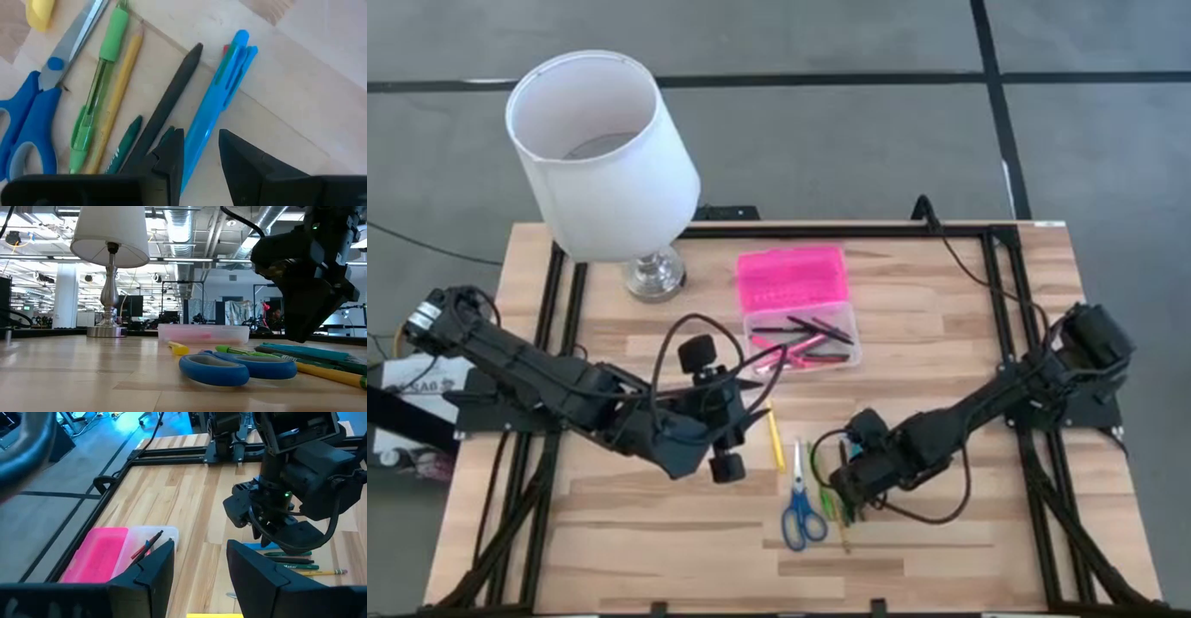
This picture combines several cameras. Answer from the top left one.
**Question:** Looking down the gripper's axis, how far ahead of the tips is the pens located at column 218, row 103? Use a full sentence.
**Answer:** Measured along the approach axis, the fingertips are short of the pens located at column 218, row 103 by 0.5 inches.

**Question:** Tell me how to nudge the arm so it's aiming right at the pens located at column 218, row 103. Use a full sentence.
**Answer:** Getting the TCP in line with the pens located at column 218, row 103 takes 0.4 inches to the right and 0.6 inches up.

